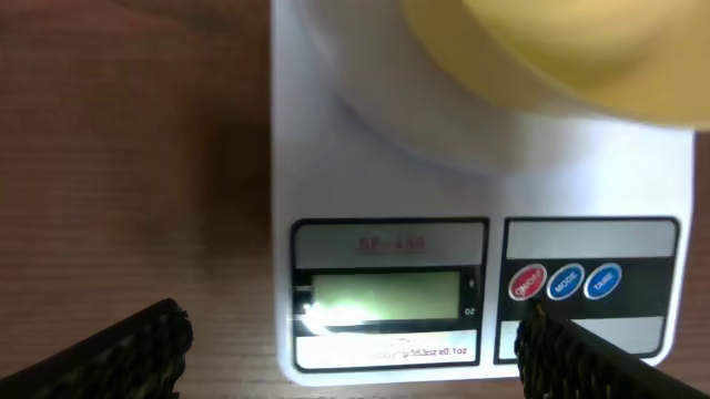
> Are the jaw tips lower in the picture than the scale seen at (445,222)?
Yes.
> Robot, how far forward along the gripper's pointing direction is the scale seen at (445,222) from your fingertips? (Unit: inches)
1.4 in.
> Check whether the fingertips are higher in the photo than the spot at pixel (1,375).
Yes.
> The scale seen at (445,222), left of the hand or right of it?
Right.
